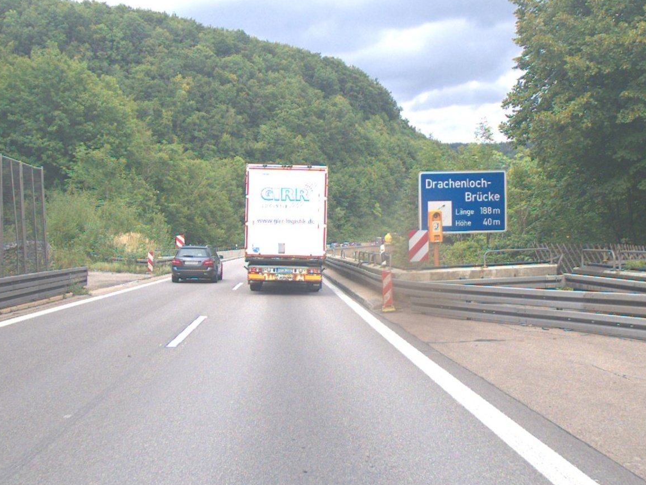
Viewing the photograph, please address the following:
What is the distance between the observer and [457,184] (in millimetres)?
30807

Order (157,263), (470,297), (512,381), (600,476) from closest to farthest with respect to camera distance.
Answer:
(600,476)
(512,381)
(470,297)
(157,263)

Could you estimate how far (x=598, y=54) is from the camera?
2120cm

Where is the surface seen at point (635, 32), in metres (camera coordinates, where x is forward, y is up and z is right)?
(20.08, 4.40, 6.87)

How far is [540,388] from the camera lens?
1002cm

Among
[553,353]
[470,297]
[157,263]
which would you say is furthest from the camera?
[157,263]

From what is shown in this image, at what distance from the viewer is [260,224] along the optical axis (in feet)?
90.2

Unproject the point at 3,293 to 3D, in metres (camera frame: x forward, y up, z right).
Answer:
(20.20, -1.08, -7.17)

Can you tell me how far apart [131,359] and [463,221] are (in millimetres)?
20473

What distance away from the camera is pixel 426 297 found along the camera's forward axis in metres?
20.5

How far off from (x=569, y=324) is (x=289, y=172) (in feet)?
42.8

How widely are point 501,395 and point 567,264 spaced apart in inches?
648

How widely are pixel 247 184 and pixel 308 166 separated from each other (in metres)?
1.92

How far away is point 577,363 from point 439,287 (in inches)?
332

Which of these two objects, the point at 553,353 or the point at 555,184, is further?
the point at 555,184

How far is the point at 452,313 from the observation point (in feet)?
65.9

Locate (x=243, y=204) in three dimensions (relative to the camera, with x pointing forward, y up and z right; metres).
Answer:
(27.42, 1.09, -2.41)

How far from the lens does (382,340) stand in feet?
48.9

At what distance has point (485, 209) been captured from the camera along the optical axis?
31.0m

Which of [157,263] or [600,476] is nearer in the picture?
[600,476]

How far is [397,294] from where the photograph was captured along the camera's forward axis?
23.3 metres

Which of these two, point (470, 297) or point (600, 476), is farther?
point (470, 297)

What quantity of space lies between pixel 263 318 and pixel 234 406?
1031 centimetres
